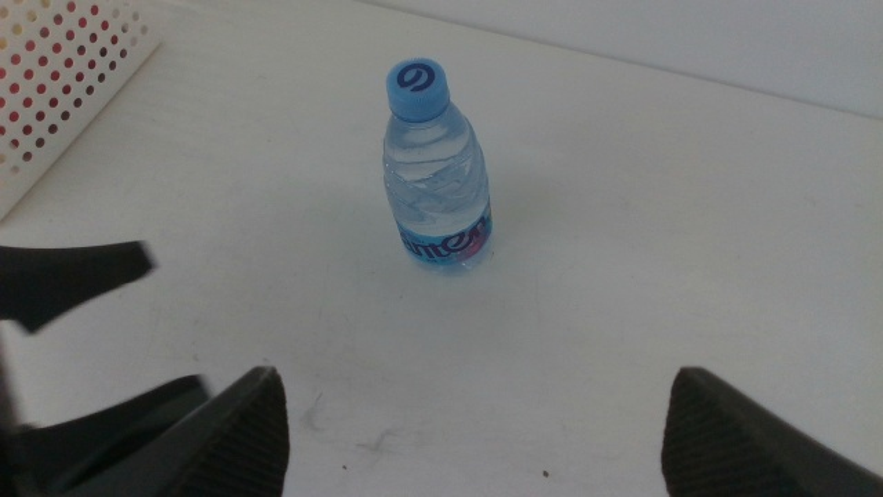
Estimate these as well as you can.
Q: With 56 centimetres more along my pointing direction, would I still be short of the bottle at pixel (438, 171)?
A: no
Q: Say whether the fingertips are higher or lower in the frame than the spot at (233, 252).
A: lower
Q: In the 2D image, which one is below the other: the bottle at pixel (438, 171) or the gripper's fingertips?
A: the gripper's fingertips
